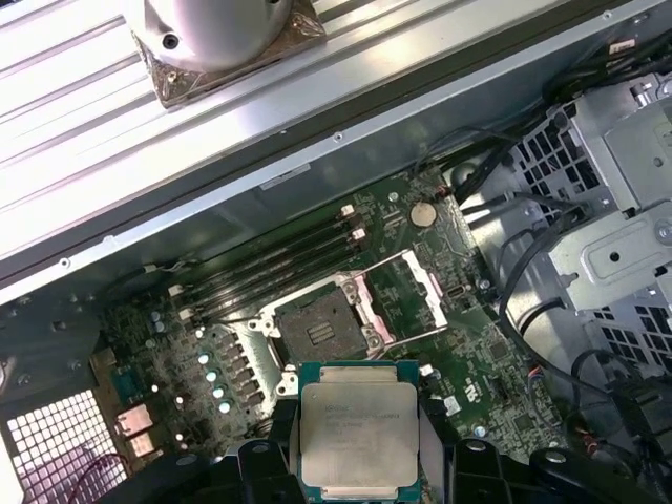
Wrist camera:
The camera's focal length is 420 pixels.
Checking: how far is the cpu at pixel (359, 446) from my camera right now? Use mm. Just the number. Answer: 153
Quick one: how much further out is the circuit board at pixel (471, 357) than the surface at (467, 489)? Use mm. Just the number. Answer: 235
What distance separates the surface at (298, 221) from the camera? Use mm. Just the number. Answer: 337
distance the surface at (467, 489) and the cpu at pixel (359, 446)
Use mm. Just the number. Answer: 66
